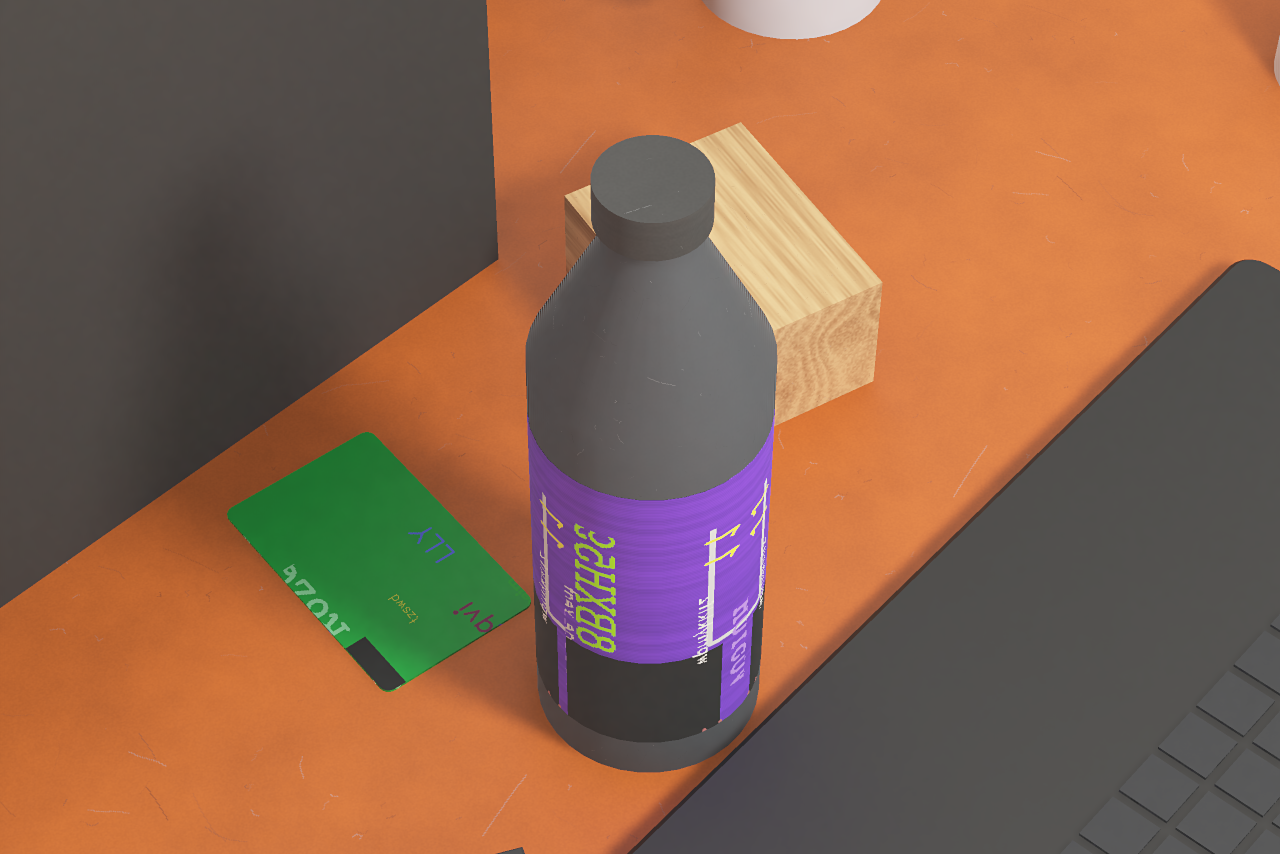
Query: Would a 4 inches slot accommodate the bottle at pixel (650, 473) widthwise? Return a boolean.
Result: True
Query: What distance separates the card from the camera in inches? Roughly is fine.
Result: Around 36 inches.
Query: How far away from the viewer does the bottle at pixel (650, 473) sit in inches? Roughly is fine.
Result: Around 30 inches.
